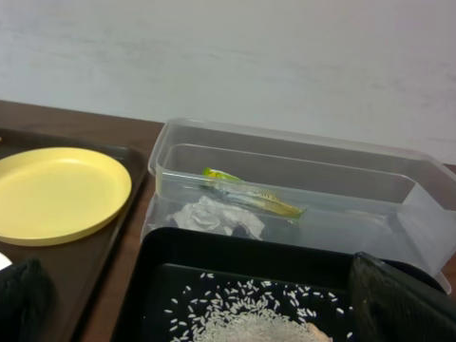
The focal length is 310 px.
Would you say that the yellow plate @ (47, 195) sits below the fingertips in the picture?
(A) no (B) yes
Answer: (A) no
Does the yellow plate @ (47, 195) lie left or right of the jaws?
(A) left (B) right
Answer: (A) left
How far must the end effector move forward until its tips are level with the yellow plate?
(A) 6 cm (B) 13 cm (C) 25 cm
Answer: (C) 25 cm
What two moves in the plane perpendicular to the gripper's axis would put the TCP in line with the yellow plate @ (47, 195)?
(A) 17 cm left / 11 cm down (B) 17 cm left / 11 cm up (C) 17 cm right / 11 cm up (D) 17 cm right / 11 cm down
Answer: (A) 17 cm left / 11 cm down
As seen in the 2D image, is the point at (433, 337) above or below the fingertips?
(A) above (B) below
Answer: (B) below
